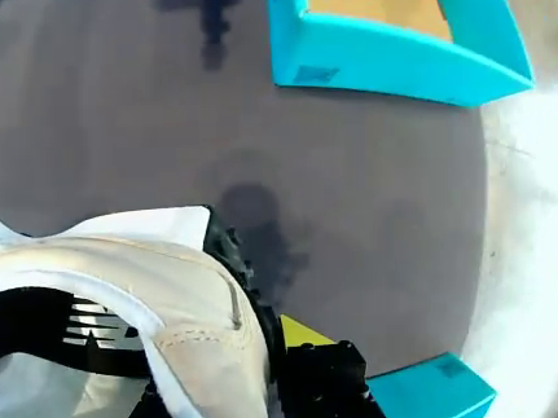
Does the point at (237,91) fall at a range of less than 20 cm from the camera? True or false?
false
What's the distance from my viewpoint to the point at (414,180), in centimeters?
32.4
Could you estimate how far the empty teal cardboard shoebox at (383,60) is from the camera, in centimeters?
21.1
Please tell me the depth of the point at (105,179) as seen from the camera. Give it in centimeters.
27.5
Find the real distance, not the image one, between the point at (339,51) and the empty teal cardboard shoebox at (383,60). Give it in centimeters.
4.6
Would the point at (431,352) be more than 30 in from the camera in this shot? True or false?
false
